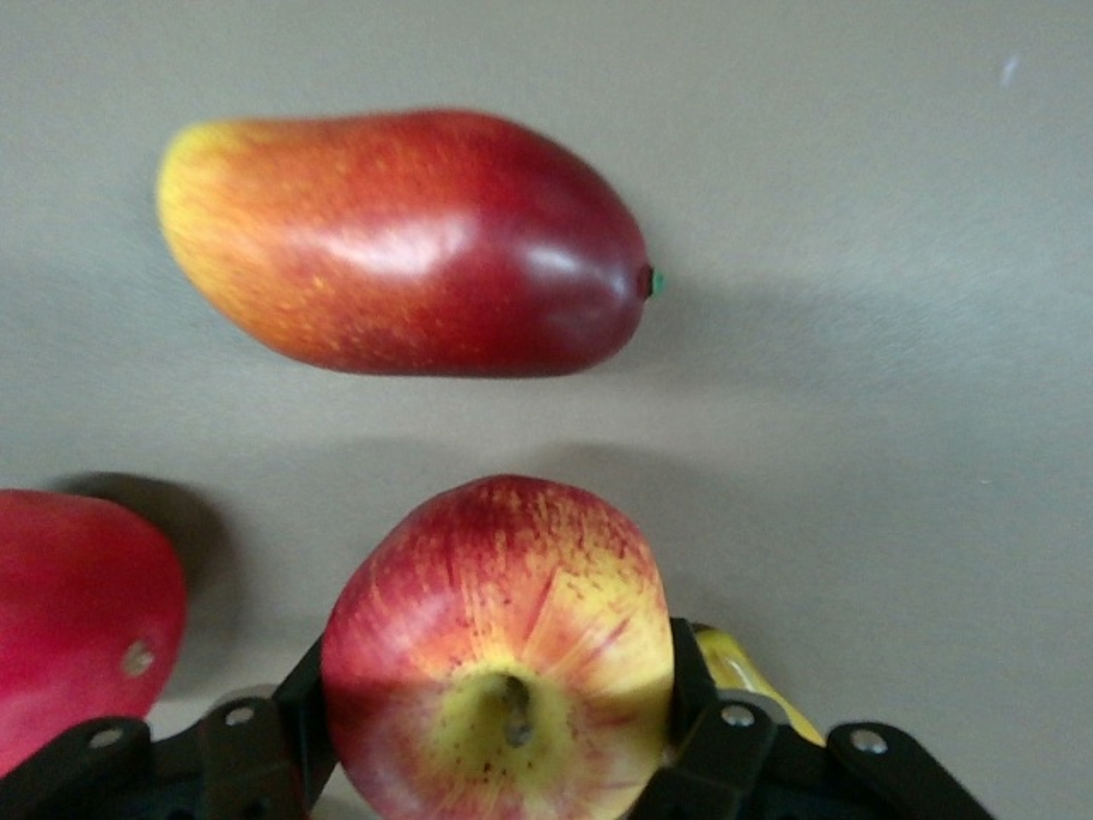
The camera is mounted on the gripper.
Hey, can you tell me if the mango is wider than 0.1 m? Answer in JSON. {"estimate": false}
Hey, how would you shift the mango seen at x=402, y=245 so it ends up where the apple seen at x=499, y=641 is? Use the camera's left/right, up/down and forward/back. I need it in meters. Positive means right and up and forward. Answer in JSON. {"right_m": 0.023, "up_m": -0.075, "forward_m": -0.027}
